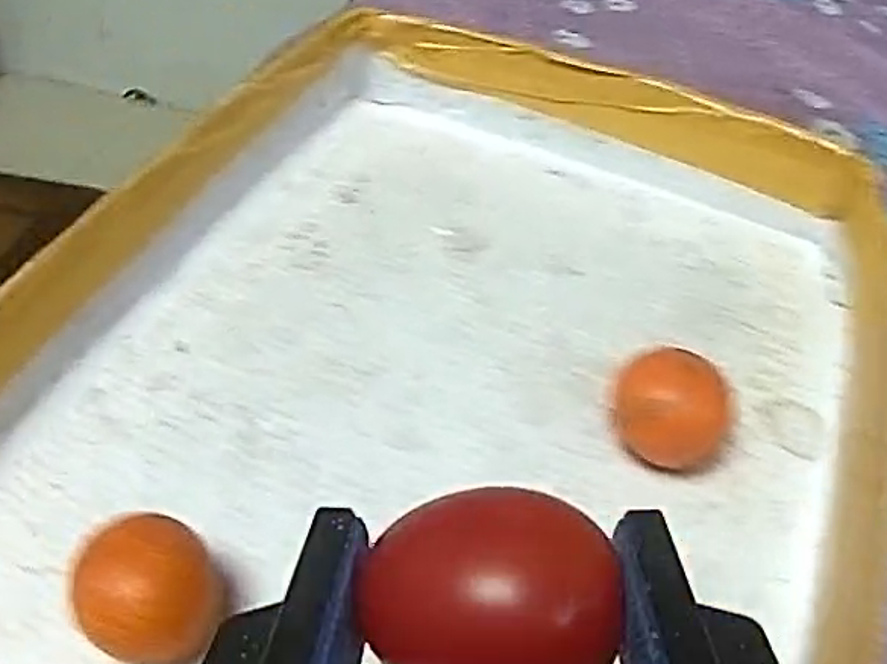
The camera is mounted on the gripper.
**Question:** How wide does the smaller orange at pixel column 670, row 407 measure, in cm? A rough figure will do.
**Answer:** 3 centimetres

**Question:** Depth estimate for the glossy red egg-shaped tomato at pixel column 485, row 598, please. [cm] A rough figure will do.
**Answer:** 10 centimetres

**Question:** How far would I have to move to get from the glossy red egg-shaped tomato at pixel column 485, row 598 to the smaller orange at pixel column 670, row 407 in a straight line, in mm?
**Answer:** 152 millimetres

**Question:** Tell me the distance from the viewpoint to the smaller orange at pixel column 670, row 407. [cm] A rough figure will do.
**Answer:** 24 centimetres

